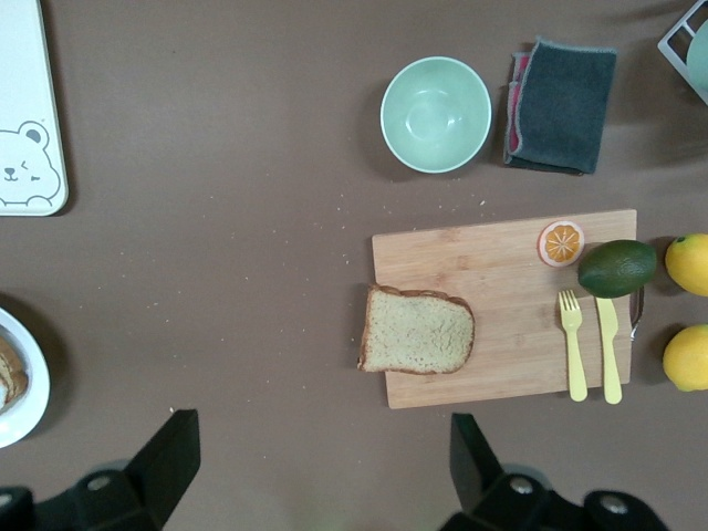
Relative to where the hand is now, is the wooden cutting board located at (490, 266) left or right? right
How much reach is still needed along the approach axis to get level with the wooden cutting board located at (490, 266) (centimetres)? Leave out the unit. 37.9
